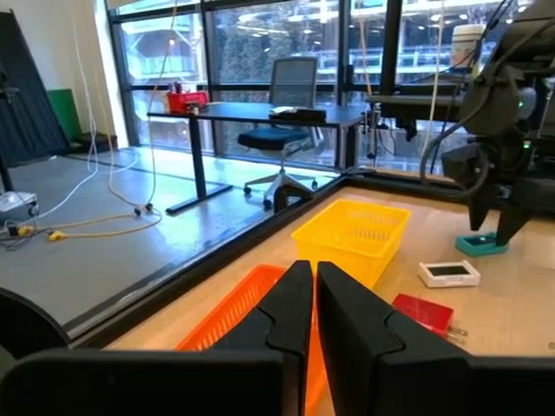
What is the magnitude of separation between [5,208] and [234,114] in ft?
6.078

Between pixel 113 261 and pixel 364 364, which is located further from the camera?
pixel 113 261

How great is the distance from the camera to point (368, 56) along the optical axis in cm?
333.9

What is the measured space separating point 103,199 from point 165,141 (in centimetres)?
148.5

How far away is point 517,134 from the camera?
17.95 inches

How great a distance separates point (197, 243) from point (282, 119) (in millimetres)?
976

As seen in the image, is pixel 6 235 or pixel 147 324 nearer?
pixel 147 324

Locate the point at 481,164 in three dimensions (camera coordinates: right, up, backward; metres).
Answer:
(0.255, 0.054, -0.466)

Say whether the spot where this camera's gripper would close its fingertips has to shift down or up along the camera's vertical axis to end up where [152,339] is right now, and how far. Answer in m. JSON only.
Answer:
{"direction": "down", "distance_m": 0.113}

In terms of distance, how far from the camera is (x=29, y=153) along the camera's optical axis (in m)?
3.984

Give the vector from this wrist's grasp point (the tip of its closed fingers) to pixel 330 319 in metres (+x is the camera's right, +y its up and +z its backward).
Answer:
(0.002, -0.005, 0.026)

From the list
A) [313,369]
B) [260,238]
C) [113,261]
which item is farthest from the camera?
[113,261]

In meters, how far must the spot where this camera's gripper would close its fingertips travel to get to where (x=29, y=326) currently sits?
0.143

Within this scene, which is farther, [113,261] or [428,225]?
[113,261]

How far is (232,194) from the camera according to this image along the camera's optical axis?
333.3 cm

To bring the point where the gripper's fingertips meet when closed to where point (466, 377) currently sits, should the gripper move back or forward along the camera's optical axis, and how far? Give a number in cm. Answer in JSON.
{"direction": "back", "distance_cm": 7.4}

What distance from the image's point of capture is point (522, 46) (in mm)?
435

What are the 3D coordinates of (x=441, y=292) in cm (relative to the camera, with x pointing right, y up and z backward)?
(19.2, -10.0, -43.7)

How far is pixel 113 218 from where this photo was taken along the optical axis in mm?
2866

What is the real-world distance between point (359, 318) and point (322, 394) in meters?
0.265

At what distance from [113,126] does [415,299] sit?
16.071ft

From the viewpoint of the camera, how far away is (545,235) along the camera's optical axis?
568 mm

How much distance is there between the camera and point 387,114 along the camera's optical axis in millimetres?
1218

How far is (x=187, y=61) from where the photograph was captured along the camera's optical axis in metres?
4.174

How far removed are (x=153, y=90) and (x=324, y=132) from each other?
222.1cm

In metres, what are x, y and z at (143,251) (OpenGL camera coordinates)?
(-0.852, -0.276, -2.377)

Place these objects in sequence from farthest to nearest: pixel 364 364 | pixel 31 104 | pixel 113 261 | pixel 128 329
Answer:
pixel 31 104 → pixel 113 261 → pixel 128 329 → pixel 364 364
